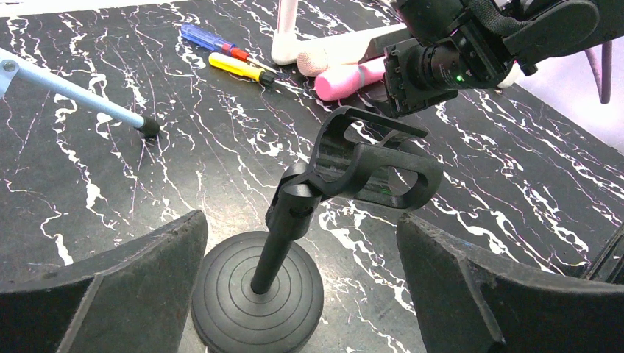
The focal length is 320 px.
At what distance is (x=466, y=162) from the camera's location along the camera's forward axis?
0.440 meters

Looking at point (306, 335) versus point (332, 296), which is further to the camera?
point (332, 296)

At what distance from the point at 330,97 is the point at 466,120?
0.752 ft

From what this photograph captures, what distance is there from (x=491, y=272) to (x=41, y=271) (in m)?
0.319

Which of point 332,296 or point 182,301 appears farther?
point 332,296

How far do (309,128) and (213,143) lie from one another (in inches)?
4.95

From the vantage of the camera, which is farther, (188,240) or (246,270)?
(246,270)

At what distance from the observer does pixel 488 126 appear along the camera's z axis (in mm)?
507

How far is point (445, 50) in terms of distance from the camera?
30.1cm

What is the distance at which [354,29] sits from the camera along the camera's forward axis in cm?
62.6

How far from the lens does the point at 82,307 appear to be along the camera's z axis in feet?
0.218

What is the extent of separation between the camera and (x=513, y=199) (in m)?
0.414

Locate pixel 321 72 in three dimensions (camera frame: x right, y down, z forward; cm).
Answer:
(2.3, -15.9, 47.2)

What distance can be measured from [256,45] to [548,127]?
51.6cm

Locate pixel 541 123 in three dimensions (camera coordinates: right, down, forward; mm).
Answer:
(409, -97, 545)

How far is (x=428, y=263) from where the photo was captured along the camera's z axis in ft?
0.365

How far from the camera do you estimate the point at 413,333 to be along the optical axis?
0.923 ft

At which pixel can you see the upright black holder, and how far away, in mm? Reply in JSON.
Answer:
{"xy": [257, 301], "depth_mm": 273}
